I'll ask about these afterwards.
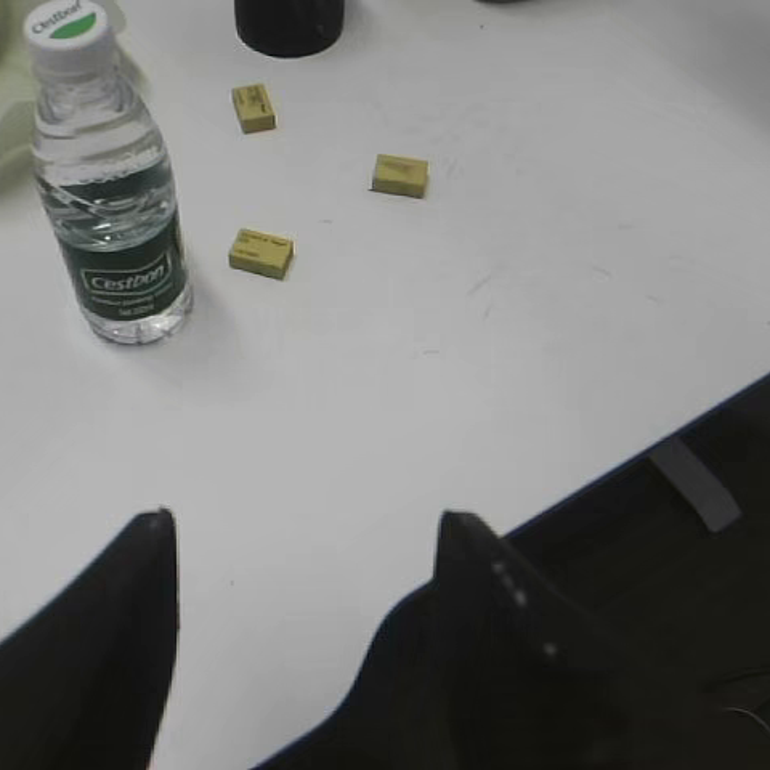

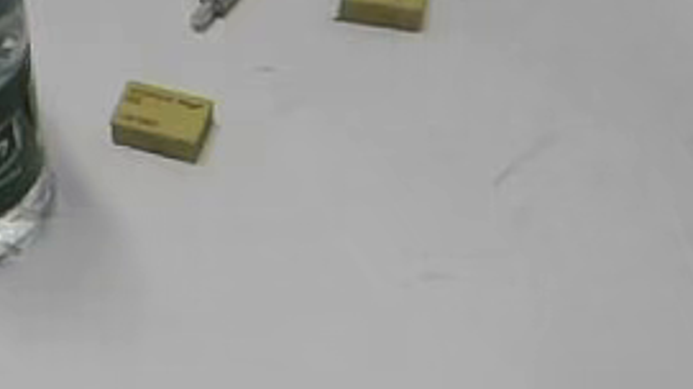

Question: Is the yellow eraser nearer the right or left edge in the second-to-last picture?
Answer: left

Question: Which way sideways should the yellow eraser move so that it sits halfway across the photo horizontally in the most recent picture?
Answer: right

